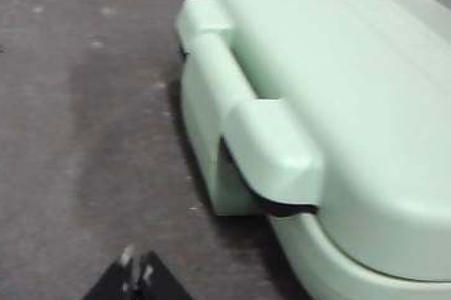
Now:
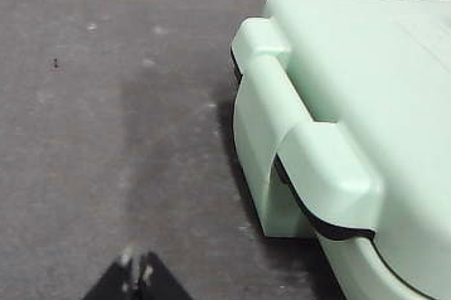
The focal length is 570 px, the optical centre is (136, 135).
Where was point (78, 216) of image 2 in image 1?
[26, 206]
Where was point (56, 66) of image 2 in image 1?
[0, 51]
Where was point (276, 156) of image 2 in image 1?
[221, 136]
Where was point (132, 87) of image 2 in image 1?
[81, 71]
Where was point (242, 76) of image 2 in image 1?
[187, 55]
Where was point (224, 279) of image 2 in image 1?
[176, 261]
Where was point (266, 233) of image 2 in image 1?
[217, 212]
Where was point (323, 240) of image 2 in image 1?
[270, 217]
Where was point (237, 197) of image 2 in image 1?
[188, 177]
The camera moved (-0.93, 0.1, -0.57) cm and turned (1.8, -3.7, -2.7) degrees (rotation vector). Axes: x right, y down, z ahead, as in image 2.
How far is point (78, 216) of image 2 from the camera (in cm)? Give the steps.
Same point in image 1: (26, 206)
Lens distortion: small
With the camera's turn undone = (26, 206) rotated by (-1.8, 3.7, 2.7) degrees = (60, 219)
Disparity in x = 60 - 78 = -18 px
Pixels from centre = 60 - 136 = -76 px
Depth = (focal length * move right - pixels from centre * move ahead) / disparity = (570 * (-0.93) - (-76) * (-0.57)) / (-18) = (-530.1 - 43.32) / (-18) = -573.42 / (-18) = 31.9 cm
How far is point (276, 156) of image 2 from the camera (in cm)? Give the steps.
Same point in image 1: (221, 136)
Lens distortion: small
With the camera's turn undone = (221, 136) rotated by (-1.8, 3.7, 2.7) degrees = (259, 159)
Disparity in x = 259 - 276 = -17 px
Pixels from centre = 259 - 136 = 123 px
Depth = (focal length * move right - pixels from centre * move ahead) / disparity = (570 * (-0.93) - 123 * (-0.57)) / (-17) = (-530.1 - (-70.11)) / (-17) = -459.99 / (-17) = 27.1 cm
